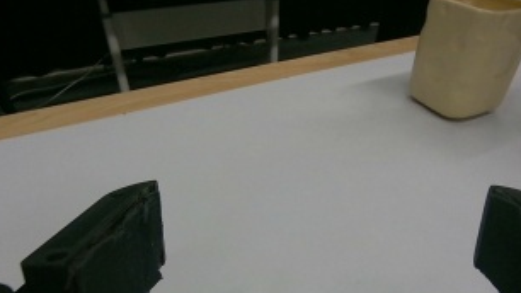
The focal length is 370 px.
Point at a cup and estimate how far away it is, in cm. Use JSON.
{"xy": [480, 24], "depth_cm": 32.9}
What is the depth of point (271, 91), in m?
0.437
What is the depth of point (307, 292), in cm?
22.3
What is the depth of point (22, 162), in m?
0.312
